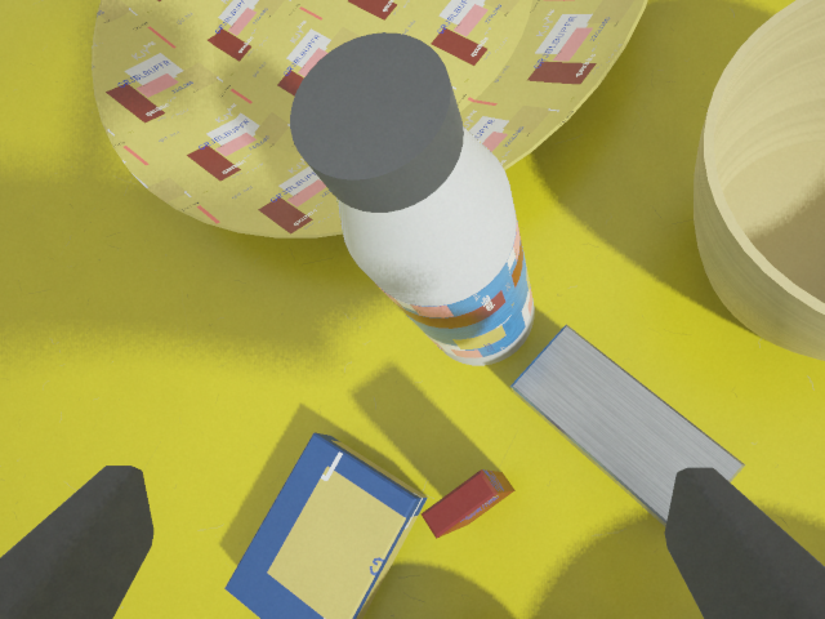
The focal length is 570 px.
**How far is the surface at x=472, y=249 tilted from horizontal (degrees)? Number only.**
73

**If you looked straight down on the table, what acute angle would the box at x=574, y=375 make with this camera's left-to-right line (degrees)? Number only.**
44

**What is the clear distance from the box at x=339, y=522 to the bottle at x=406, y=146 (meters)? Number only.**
0.05

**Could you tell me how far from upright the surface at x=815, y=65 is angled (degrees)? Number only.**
10

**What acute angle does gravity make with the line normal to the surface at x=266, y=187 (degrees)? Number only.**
28

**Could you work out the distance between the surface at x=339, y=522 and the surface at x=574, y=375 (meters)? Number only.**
0.10

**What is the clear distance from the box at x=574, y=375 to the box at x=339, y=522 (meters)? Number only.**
0.05

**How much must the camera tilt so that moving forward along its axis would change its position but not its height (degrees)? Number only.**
68

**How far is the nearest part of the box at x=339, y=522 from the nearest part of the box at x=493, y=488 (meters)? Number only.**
0.01

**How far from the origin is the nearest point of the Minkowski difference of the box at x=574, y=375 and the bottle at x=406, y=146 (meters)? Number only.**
0.01

